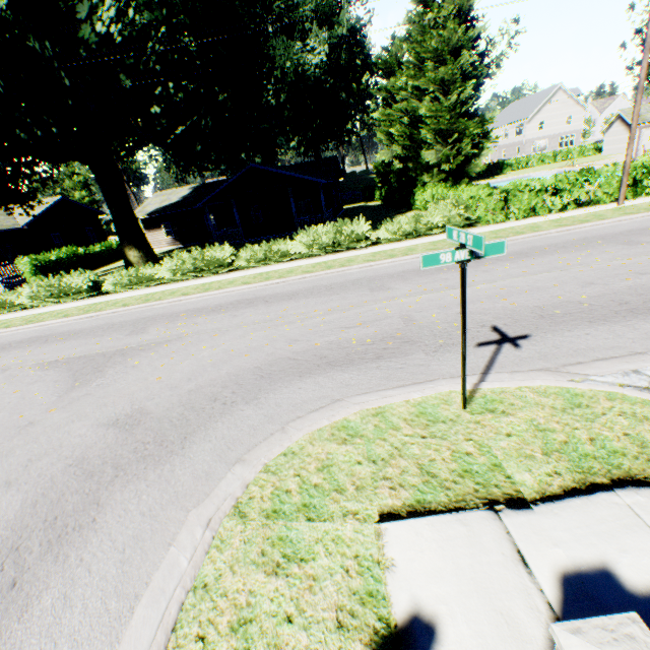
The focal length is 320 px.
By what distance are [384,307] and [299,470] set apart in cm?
567

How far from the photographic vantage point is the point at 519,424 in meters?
4.17

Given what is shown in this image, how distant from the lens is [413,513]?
333 centimetres

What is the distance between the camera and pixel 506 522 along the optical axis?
10.2ft

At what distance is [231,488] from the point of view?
4.14 metres

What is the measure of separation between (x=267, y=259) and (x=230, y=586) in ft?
48.4

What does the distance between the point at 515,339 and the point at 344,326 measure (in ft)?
12.2

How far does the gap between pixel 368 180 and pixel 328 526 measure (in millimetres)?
70367

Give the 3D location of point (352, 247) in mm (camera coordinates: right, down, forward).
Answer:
(1415, -3937, 16469)

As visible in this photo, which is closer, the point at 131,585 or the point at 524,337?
the point at 131,585

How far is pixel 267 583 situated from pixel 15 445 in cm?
584

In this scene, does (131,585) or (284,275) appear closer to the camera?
(131,585)

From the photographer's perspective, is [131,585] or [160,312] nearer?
[131,585]

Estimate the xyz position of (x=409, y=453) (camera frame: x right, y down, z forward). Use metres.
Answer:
(1.06, 1.60, 4.05)

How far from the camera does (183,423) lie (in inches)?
220

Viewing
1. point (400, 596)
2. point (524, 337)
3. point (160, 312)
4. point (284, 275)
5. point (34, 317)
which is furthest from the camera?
point (34, 317)

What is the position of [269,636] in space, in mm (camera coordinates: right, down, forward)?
(-445, 2503, 2613)

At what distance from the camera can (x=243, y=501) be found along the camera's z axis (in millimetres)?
3830

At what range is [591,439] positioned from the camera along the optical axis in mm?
3773

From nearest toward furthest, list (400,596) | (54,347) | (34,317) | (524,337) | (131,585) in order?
(400,596), (131,585), (524,337), (54,347), (34,317)

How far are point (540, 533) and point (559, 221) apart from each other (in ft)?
50.0

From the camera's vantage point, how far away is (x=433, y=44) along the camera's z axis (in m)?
23.2

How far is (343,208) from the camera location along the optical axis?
43688 mm
